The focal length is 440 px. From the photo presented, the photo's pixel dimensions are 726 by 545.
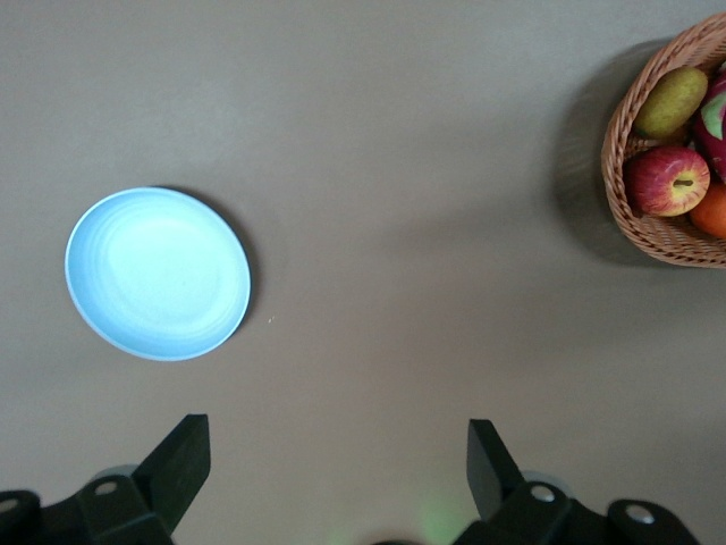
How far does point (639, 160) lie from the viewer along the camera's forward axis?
44.4 cm

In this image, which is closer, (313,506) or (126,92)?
(126,92)

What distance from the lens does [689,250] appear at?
1.539 feet

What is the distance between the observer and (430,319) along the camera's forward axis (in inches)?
21.24

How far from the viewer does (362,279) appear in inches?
20.43

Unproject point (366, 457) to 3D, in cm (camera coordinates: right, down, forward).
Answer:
(0.1, 24.4, 59.8)

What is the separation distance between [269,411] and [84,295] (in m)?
0.256

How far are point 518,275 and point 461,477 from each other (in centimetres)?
30.2

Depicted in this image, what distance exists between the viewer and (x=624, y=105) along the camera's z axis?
0.412 m

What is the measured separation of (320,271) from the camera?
1.684ft

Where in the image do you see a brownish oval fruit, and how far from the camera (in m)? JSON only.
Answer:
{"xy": [670, 100], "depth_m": 0.411}

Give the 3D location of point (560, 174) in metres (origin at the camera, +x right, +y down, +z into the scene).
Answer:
(0.219, -0.116, 0.493)

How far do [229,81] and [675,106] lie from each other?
1.425ft

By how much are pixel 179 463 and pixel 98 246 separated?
0.438 metres

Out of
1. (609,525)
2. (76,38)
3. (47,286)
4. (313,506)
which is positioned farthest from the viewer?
(313,506)

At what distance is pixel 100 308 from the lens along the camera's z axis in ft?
1.629

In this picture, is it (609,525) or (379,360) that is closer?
(609,525)

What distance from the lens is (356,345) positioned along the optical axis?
1.788ft
